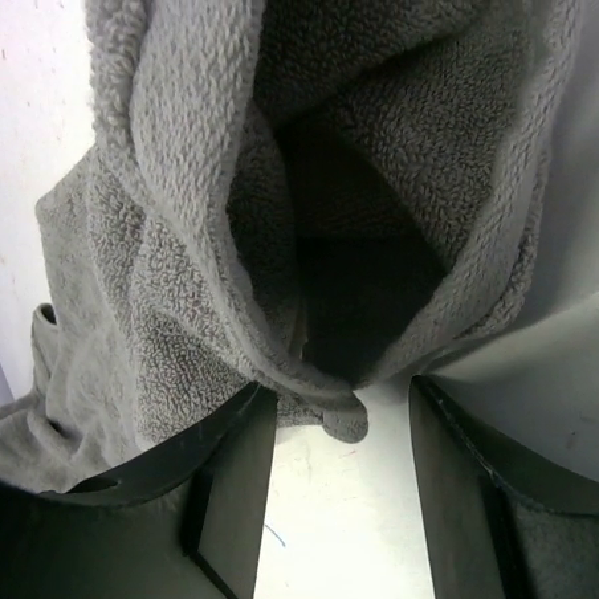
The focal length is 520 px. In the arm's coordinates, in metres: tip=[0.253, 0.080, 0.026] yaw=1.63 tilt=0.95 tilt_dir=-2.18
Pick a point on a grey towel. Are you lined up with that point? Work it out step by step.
Grey towel: pixel (320, 168)
Where the gripper would land, going straight down: (342, 389)
Offset right in the image ≈ -0.001 m
Offset up in the image ≈ 0.061 m
Image right, in the arm's axes = (cos(yaw), sin(yaw)) = (cos(1.63), sin(1.63)) = (-0.059, 0.998)
Image up, in the arm's axes = (-sin(yaw), cos(yaw)) = (-0.998, -0.059)
Move = offset right × image right + offset up × image up = -0.001 × (-0.059, 0.998) + 0.061 × (-0.998, -0.059) = (-0.061, -0.005) m
New position = tip + move = (0.253, 0.080) + (-0.061, -0.005) = (0.192, 0.075) m
Length of the move = √((-0.061)² + (-0.005)²) = 0.061 m
Lined up (within 0.02 m)? 0.061 ≥ 0.02, so no
